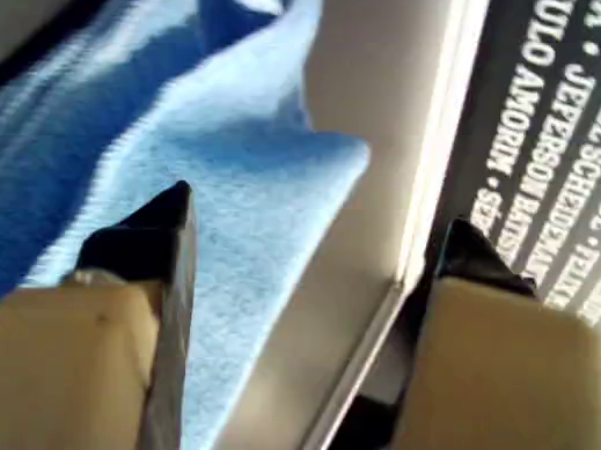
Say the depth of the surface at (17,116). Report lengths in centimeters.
12.8cm

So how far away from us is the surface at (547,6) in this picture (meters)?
0.545m

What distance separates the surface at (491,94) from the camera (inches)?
25.2in

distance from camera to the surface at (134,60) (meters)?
0.152m

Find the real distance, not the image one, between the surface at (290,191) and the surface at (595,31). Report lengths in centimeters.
44.5cm

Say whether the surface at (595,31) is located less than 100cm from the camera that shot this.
yep

